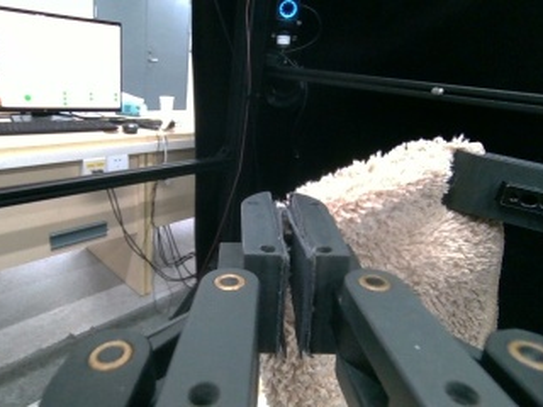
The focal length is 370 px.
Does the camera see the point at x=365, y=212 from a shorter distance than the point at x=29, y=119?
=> yes
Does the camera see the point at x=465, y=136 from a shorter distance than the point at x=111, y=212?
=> yes
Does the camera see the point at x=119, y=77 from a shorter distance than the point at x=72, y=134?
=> no
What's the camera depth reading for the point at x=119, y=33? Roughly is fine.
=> 1.5 m
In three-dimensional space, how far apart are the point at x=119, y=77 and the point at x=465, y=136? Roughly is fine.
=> 1.3 m
